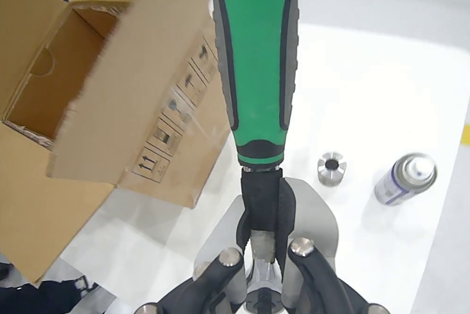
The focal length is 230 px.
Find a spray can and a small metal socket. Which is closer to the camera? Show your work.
Spray can: pixel (405, 179), depth ≈ 23.9 cm
Small metal socket: pixel (332, 167), depth ≈ 30.5 cm
Comparison: 23.9 < 30.5
Closer to the camera: spray can
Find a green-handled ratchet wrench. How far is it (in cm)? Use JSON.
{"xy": [255, 55], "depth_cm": 6.9}
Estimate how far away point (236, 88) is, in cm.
7.6
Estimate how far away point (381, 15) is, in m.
1.138
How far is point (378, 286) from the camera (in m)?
0.307
